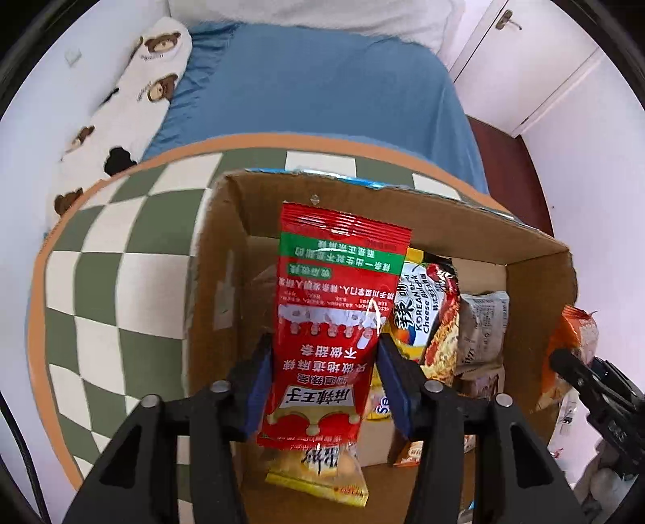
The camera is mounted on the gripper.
I'm trying to tell which is farther from the camera, the surface at (x=312, y=383) or the surface at (x=474, y=115). Tell me briefly.

The surface at (x=474, y=115), I'd say.

Can you tell how far the surface at (x=523, y=196) is from the camera, in cm? A rough figure will do. Tell me briefly.

134 cm.

how far away is the surface at (x=523, y=196) from the surface at (x=505, y=366)
Give it in cm. A rough figure will do. Tell me briefly.

180 cm or so.

Order the surface at (x=496, y=179) and the surface at (x=403, y=249) by distance to the camera: which is closest? Answer in a sentence.

I'd say the surface at (x=403, y=249).

Taking depth into account, what's the distance between the surface at (x=496, y=179) and the surface at (x=403, y=249), in cm? A rough figure will do. Tell me briefly.

Best guess: 179 cm.

From this vantage point, how far off is the surface at (x=291, y=92), in cm? A rough figure will do. Tell me briefly.

68 cm or so.

how far away is the surface at (x=505, y=366) from the camera in this shot
Give it in cm. A rough figure will do. Tell me briefly.

Roughly 25 cm.

